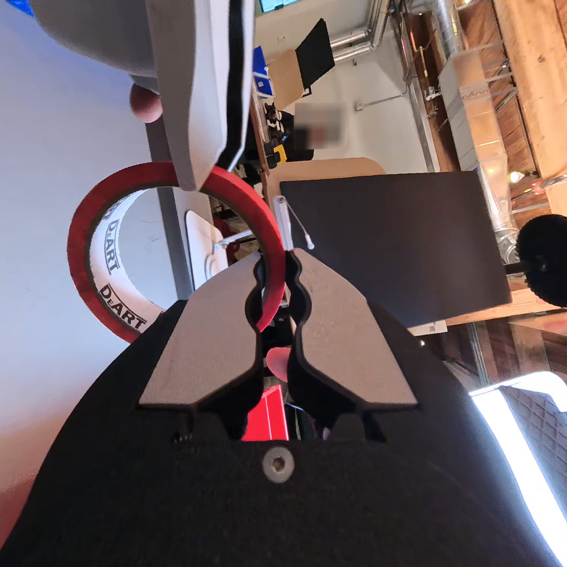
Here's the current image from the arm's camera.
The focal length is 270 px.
### distance camera the spot at (139, 386)
Roughly is fine. Write numbers in words.
Sixty-eight millimetres

### Tell me: the spot at (38, 40) or the tape located at (77, 250), which is nearer the camera?
The tape located at (77, 250)

### Tell me: the spot at (74, 193) or the spot at (514, 295), which is nearer the camera?
The spot at (74, 193)

### Between the spot at (423, 326) and the spot at (95, 176), which is at greater depth?
The spot at (423, 326)

